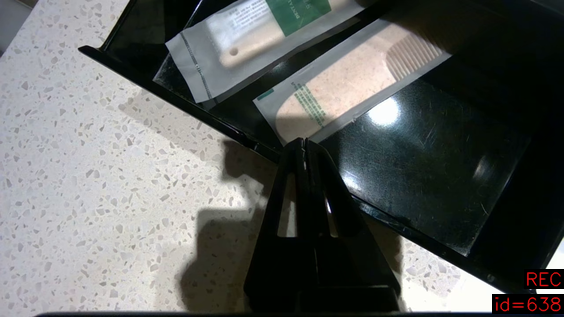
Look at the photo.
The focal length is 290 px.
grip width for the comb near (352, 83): 35 mm
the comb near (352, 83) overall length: 88 mm
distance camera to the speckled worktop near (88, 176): 173 mm
